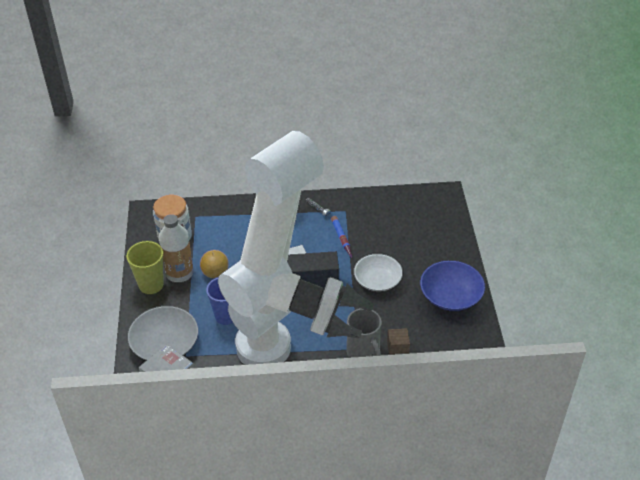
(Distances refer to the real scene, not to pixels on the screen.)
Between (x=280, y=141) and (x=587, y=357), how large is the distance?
5.108ft

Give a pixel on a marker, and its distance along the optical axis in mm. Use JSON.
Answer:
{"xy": [341, 234], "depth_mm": 2217}

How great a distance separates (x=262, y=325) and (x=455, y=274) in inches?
19.98

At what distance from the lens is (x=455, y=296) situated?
82.63 inches

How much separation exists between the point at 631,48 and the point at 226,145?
171.0 centimetres

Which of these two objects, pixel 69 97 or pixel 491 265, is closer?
pixel 491 265

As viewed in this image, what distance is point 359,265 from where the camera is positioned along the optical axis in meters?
2.143

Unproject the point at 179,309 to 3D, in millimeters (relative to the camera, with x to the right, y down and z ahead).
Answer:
(-306, 151, 2042)

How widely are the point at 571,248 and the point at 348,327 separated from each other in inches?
62.65

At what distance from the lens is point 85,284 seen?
2953mm

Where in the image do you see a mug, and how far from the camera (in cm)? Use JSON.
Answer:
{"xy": [365, 341], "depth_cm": 192.0}

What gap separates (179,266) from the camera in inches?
82.73

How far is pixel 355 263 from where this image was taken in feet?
7.139

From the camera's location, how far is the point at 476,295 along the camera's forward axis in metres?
2.082

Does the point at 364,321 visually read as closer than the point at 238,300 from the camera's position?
No

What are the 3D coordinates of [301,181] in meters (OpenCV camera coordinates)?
(-0.030, -0.095, 1.523)

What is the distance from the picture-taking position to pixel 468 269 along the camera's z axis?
2118 mm

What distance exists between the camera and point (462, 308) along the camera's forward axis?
2.031m

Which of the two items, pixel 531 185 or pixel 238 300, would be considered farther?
pixel 531 185
